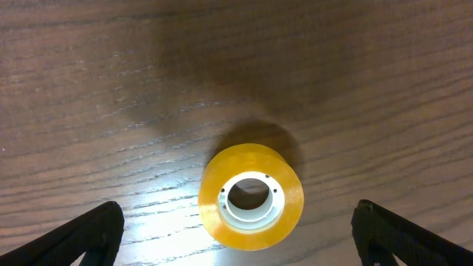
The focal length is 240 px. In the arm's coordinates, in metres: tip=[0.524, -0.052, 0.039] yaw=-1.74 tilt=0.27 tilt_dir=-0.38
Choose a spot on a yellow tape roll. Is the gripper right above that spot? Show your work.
Yellow tape roll: at (248, 230)
Where the gripper would land: (230, 189)
Gap right in the picture ≈ 0.009 m
Gap up in the picture ≈ -0.024 m
Picture right, in the arm's axes = (cos(yaw), sin(yaw)) = (cos(-1.74), sin(-1.74)) = (-0.168, -0.986)
Picture up, in the arm's axes = (-sin(yaw), cos(yaw)) = (0.986, -0.168)
Move = gap right × picture right + gap up × picture up = 0.009 × (-0.168, -0.986) + (-0.024) × (0.986, -0.168) = (-0.025, -0.005) m
New position = tip + move = (0.524, -0.052) + (-0.025, -0.005) = (0.499, -0.057) m
Distance to move = √((-0.025)² + (-0.005)²) = 0.025 m
Lined up (within 0.02 m)? 0.025 ≥ 0.02, so no
